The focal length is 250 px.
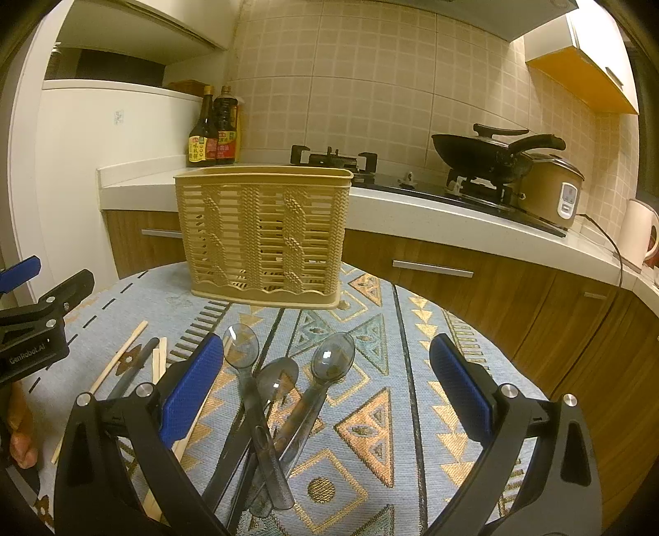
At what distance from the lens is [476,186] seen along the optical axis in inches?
24.59

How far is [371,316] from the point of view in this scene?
0.274m

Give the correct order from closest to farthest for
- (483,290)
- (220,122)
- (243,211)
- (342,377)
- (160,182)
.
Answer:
(342,377)
(243,211)
(160,182)
(483,290)
(220,122)

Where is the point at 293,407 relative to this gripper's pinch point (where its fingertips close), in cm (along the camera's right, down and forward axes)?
(-3.4, 6.3, 3.6)

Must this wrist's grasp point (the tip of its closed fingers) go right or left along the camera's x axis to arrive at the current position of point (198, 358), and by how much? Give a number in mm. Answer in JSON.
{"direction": "left", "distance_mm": 58}

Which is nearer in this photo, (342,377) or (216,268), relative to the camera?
(342,377)

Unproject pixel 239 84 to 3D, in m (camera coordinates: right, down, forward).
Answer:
(-0.376, -0.696, 0.727)

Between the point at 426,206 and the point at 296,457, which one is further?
the point at 426,206

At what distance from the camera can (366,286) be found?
329mm

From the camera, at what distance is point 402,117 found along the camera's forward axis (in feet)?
2.560

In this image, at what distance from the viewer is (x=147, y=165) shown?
48.8 cm

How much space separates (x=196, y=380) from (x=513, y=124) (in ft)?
3.883

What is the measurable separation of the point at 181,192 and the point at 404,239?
1.128 feet

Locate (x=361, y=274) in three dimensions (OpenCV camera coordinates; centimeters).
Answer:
(3.1, 0.6, 35.6)

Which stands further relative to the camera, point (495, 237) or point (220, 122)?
point (220, 122)

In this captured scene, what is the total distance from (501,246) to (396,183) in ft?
0.814

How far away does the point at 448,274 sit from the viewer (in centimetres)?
43.5

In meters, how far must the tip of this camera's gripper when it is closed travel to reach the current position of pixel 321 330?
0.123

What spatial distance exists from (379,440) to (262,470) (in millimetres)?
79

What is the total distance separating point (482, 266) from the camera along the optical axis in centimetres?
43.1

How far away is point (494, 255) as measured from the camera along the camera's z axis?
416mm

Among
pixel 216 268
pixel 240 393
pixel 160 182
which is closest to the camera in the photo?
pixel 240 393

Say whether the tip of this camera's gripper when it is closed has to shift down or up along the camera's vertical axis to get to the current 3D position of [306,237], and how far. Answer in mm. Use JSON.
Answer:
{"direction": "up", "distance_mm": 69}

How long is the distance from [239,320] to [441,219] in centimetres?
33.3

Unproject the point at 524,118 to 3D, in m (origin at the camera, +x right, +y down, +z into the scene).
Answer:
(0.765, -0.623, 0.718)

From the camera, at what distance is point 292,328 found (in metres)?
0.247

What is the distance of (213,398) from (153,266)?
423 mm
